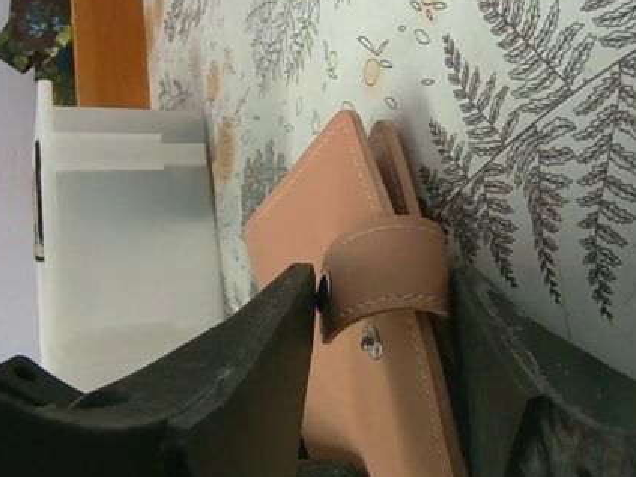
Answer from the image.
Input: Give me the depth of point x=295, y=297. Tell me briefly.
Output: Looks like 12.2 centimeters.
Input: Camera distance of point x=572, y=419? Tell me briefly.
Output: I'd say 6.1 centimeters.
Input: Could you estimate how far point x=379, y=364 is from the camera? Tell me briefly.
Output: About 15.7 centimeters.
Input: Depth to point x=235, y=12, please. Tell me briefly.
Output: It's about 29.6 centimeters away.
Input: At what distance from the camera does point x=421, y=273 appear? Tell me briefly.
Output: It's about 13.6 centimeters away.
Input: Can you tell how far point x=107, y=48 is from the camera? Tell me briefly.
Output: I'd say 47.3 centimeters.
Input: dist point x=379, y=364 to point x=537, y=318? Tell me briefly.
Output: ~4.2 centimeters
